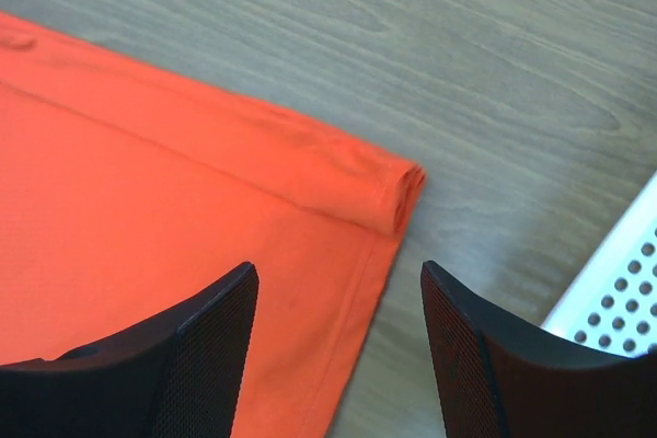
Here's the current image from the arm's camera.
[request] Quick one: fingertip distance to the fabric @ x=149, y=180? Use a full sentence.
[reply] The gap between the jaw tips and the fabric is about 0.189 meters.
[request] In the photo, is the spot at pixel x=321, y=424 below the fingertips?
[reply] Yes.
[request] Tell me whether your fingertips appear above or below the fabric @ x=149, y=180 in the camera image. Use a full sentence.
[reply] In the camera image, the fingertips are below the fabric @ x=149, y=180.
